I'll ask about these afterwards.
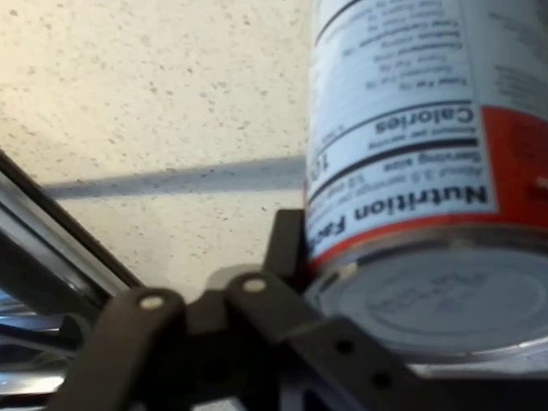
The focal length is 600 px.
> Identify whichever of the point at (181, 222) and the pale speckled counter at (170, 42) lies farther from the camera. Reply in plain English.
Of the point at (181, 222) and the pale speckled counter at (170, 42), the more remote from the camera is the point at (181, 222).
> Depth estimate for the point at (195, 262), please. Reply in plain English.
From where the picture was taken, the point at (195, 262) is about 38.2 centimetres away.
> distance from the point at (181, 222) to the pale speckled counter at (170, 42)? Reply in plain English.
The distance of the point at (181, 222) from the pale speckled counter at (170, 42) is about 13.3 centimetres.
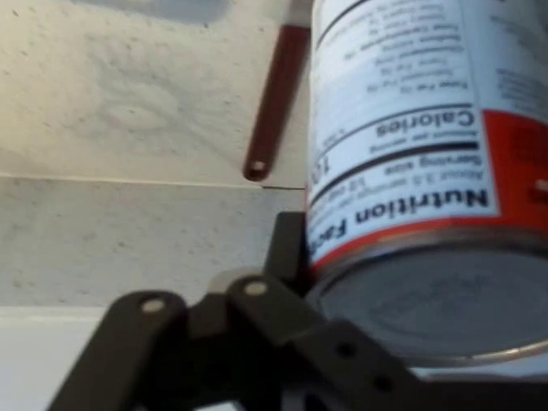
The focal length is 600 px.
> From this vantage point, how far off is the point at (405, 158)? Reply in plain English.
Seen from the camera, the point at (405, 158) lies at a depth of 12.7 centimetres.
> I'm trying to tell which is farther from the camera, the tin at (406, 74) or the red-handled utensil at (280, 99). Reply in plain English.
Looking at the tin at (406, 74) and the red-handled utensil at (280, 99), the one further back is the red-handled utensil.
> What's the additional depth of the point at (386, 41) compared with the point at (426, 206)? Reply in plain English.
The difference in camera distance, the point at (386, 41) minus the point at (426, 206), is 2.5 centimetres.
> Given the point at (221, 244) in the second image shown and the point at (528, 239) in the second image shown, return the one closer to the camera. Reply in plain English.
Between the point at (528, 239) in the second image shown and the point at (221, 244) in the second image shown, the nearer to the camera turns out to be the point at (528, 239) in the second image shown.
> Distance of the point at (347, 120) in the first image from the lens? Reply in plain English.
The depth of the point at (347, 120) in the first image is 14.3 centimetres.
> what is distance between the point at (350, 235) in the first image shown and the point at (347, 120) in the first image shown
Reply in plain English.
Taking depth into account, the point at (350, 235) in the first image shown and the point at (347, 120) in the first image shown are 3.2 centimetres apart.
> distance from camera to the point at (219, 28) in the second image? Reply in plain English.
The camera sees the point at (219, 28) in the second image at a depth of 33.5 centimetres.
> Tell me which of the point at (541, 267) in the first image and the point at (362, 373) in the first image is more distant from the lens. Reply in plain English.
From the camera's viewpoint, the farther of the point at (541, 267) in the first image and the point at (362, 373) in the first image is the point at (541, 267) in the first image.
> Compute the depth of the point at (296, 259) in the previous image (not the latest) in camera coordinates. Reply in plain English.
Relative to the camera, the point at (296, 259) in the previous image (not the latest) sits at a depth of 13.5 centimetres.
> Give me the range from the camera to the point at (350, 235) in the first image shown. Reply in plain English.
The point at (350, 235) in the first image shown sits 12.7 centimetres from the camera.
